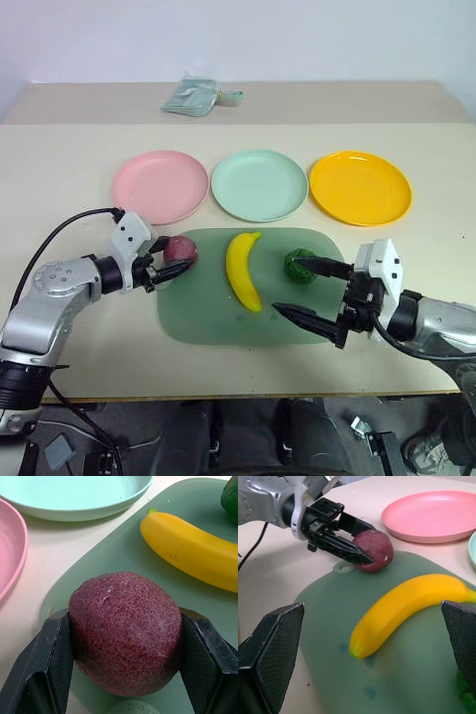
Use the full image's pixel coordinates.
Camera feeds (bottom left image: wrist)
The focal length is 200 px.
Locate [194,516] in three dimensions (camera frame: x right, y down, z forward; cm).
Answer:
(8.2, -8.6, 21.9)

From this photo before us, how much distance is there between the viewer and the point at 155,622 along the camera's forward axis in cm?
7.9

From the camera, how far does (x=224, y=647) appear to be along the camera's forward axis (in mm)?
69

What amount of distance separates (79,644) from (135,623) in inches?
1.02

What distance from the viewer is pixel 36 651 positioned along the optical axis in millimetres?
64

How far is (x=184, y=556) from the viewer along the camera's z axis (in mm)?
149

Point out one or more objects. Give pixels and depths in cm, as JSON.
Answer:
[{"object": "dark red-purple fruit", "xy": [125, 632], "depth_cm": 7.5}]

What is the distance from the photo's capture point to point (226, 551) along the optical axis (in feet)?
0.47

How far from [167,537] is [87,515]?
0.08 m

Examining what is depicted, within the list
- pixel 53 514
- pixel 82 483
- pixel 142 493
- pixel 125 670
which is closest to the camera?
pixel 125 670

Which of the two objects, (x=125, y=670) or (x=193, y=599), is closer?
(x=125, y=670)

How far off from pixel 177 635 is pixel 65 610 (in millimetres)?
52

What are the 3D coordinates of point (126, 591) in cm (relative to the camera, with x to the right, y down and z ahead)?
(0.3, -0.2, 8.6)

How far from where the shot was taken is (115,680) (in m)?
0.08

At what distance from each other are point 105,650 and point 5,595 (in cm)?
8.9

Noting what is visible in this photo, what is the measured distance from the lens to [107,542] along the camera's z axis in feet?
0.62

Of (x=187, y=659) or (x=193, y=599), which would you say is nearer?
(x=187, y=659)

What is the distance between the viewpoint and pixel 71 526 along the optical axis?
0.675ft
